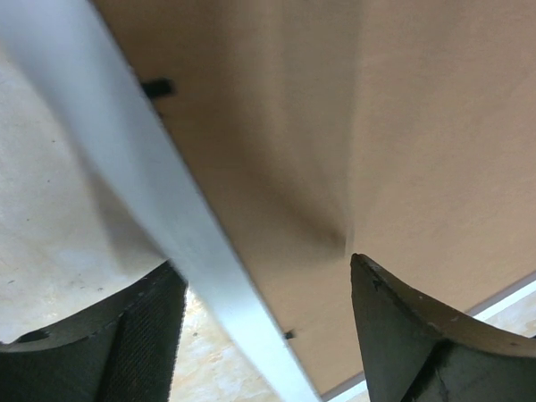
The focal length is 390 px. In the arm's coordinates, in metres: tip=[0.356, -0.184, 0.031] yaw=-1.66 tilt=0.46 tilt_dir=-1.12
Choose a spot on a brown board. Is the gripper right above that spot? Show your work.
Brown board: pixel (406, 131)
Where the gripper would land: (264, 254)
Gap right in the picture ≈ 0.052 m
Gap up in the picture ≈ 0.047 m
Picture right, in the arm's axes = (cos(yaw), sin(yaw)) = (cos(-1.66), sin(-1.66)) = (-0.089, -0.996)
Picture up, in the arm's axes = (-sin(yaw), cos(yaw)) = (0.996, -0.089)
Move = gap right × picture right + gap up × picture up = 0.052 × (-0.089, -0.996) + 0.047 × (0.996, -0.089) = (0.042, -0.056) m
New position = tip + move = (0.356, -0.184) + (0.042, -0.056) = (0.398, -0.240) m
Length of the move = √(0.042² + (-0.056)²) = 0.070 m
Lined up (within 0.02 m)? 0.070 ≥ 0.02, so no
